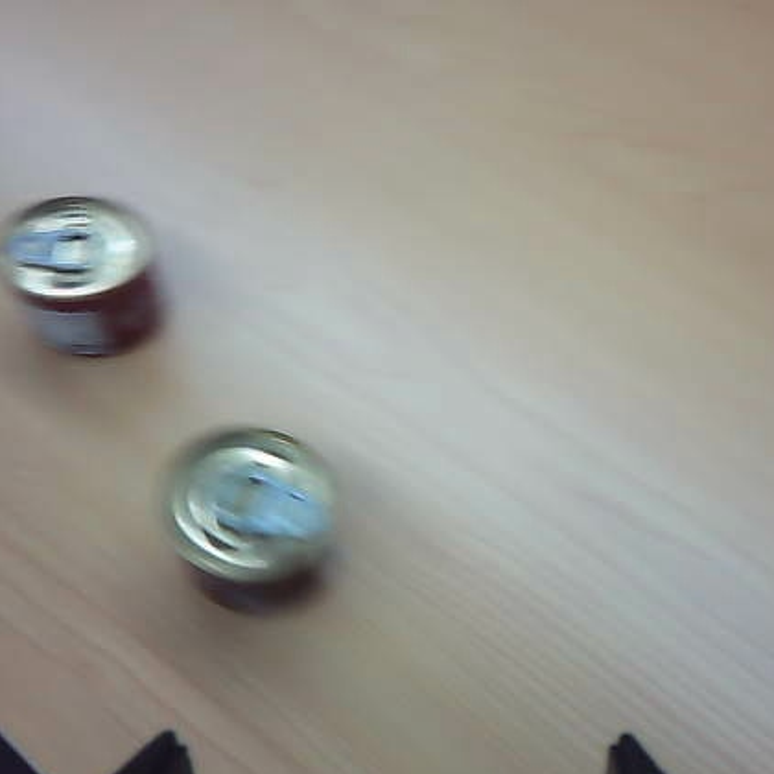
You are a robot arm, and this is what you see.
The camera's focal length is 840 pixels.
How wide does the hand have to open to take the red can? 5.2 cm, roughly.
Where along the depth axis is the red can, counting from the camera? It's about 26.4 cm away.
